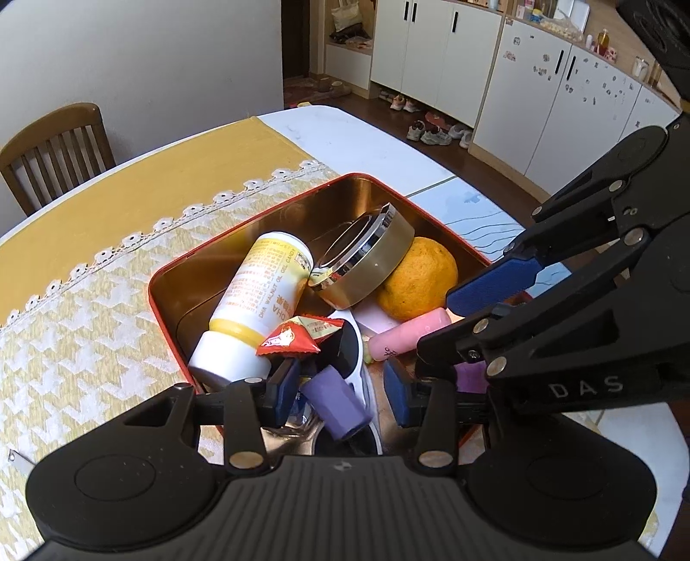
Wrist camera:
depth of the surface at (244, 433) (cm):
7.1
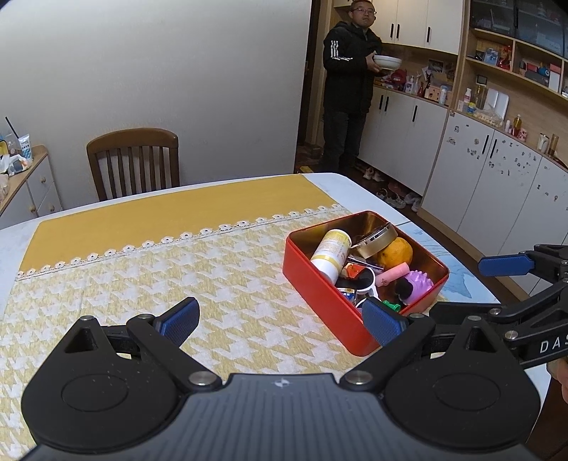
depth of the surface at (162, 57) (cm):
82.9
